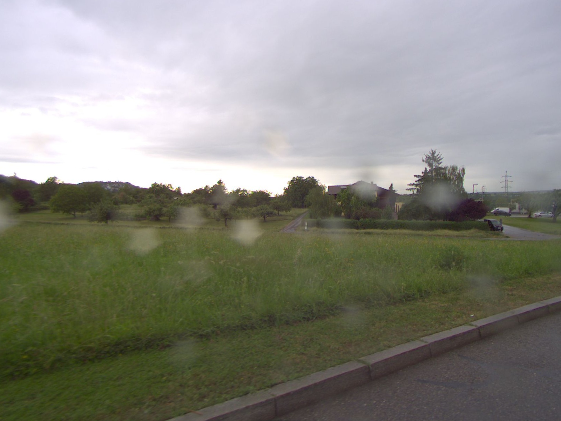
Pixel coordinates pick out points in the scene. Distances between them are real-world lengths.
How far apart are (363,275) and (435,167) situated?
6370 centimetres

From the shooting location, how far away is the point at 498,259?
7992 mm

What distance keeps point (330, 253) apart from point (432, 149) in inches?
2487

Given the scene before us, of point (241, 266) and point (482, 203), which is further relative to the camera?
point (482, 203)

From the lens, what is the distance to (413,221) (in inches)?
2406

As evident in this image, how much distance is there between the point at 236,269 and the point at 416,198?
63753mm

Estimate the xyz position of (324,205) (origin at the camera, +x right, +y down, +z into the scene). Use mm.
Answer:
(8899, -968, 69083)

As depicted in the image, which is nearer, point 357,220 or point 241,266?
point 241,266

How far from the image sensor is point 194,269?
17.4ft

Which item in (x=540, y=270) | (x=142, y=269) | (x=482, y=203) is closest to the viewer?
(x=142, y=269)

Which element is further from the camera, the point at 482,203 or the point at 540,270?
the point at 482,203

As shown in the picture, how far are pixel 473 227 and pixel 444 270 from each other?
5674 centimetres

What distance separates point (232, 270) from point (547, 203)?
303 feet

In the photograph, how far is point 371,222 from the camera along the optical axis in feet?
207

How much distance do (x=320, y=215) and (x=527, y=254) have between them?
70443mm

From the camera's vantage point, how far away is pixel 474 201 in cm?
6022

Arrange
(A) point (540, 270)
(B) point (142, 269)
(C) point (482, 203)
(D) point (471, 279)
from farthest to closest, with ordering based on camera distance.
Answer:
(C) point (482, 203)
(A) point (540, 270)
(D) point (471, 279)
(B) point (142, 269)

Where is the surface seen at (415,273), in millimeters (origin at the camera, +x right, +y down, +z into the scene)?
(2658, 1183, 6781)

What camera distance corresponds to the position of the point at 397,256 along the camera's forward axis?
8387 mm

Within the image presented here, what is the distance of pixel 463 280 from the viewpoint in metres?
6.51

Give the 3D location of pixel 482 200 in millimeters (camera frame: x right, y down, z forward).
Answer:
(34745, -1602, 59254)

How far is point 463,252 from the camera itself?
8975 millimetres

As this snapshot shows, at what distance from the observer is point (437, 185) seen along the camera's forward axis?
6404cm
